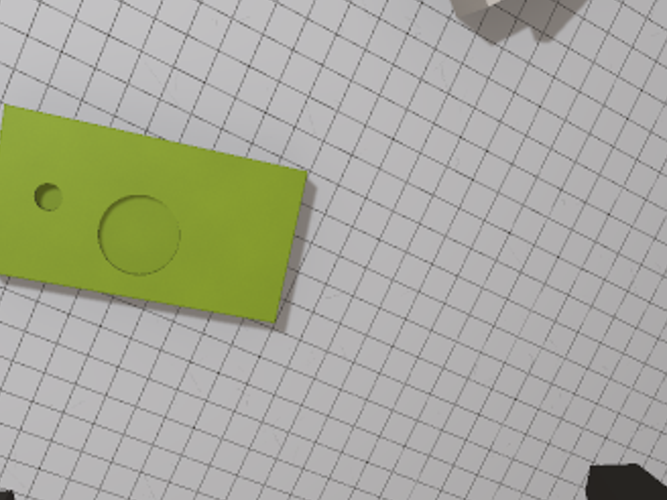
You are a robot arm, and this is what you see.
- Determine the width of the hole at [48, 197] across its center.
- 9 millimeters.
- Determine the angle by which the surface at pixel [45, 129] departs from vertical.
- 90°.
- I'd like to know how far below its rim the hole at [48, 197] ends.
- 6 millimeters.
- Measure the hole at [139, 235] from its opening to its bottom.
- 3 millimeters.
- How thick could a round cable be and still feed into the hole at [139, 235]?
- 28 millimeters.
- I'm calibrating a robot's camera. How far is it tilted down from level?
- 74°.
